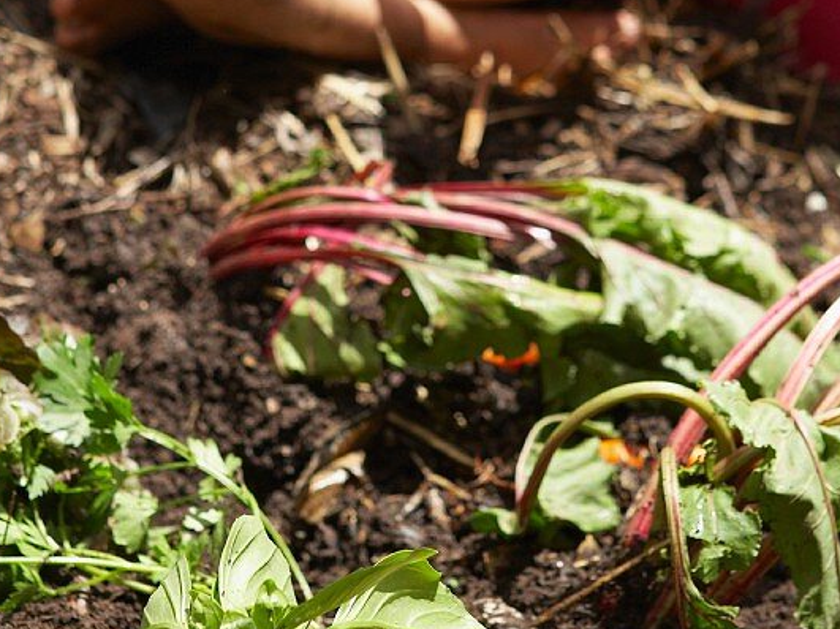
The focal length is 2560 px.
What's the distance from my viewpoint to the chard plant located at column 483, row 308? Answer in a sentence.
The chard plant located at column 483, row 308 is at a depth of 1.23 m.

